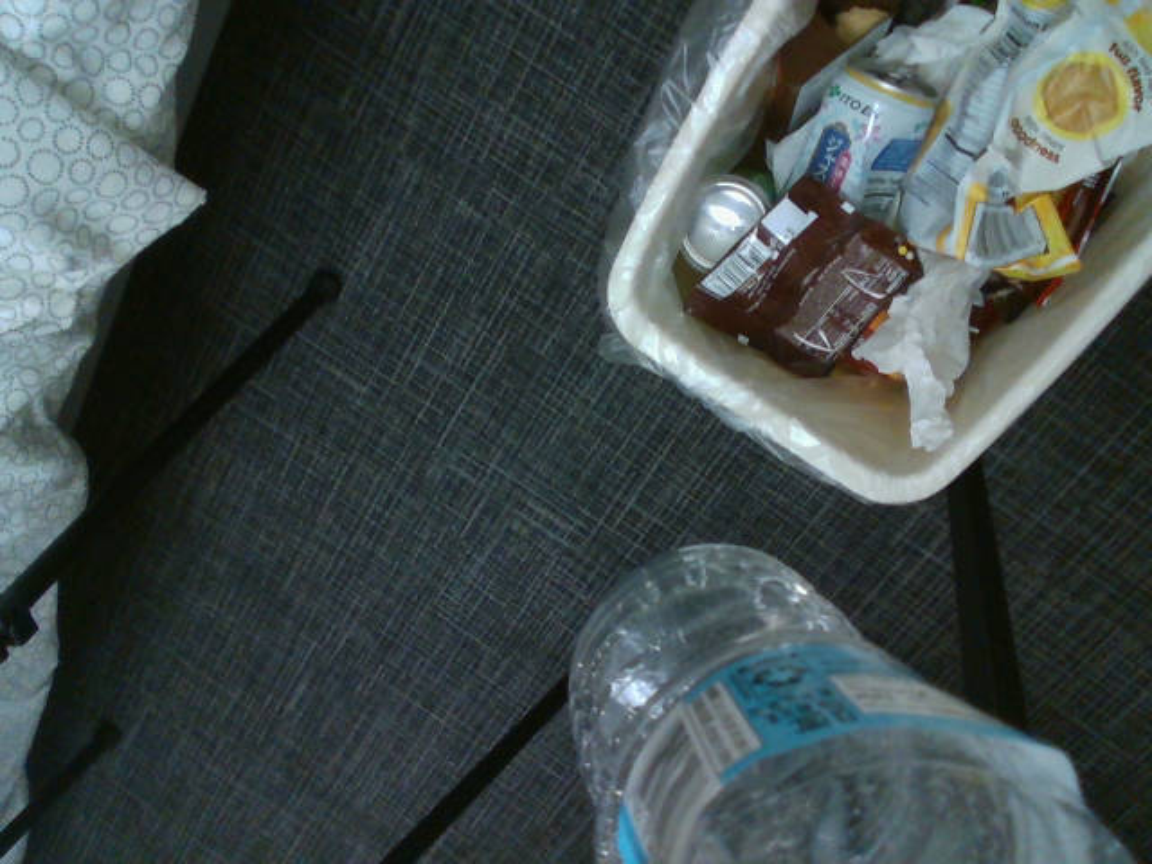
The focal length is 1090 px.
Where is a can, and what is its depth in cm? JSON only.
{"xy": [873, 116], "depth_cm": 56.0}
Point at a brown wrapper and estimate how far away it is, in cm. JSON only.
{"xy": [801, 287], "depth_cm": 59.0}
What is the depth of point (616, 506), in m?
1.023
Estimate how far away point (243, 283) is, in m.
1.045
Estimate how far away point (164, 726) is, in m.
1.288
